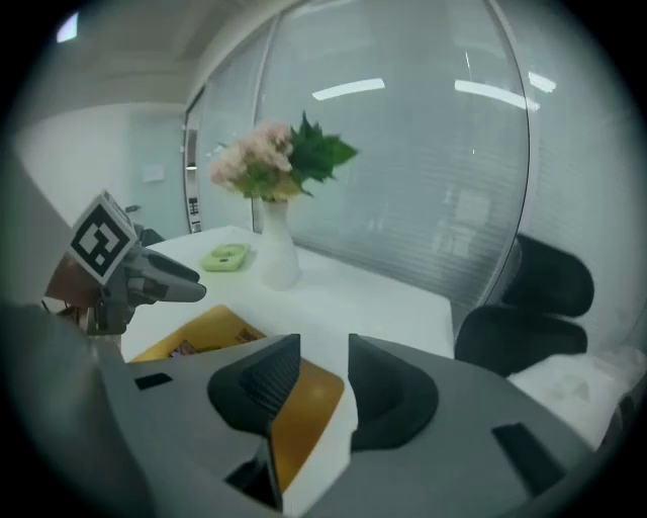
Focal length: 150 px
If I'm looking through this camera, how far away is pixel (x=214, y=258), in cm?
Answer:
40.6 centimeters.
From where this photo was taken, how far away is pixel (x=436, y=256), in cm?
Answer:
39.3 centimeters.
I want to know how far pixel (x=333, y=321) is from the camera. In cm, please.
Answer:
28.0 centimeters.
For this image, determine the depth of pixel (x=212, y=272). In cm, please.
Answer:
39.2 centimeters.
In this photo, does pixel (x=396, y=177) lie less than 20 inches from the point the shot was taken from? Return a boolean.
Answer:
True
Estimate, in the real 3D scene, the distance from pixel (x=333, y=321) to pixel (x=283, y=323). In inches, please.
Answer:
3.7 inches.
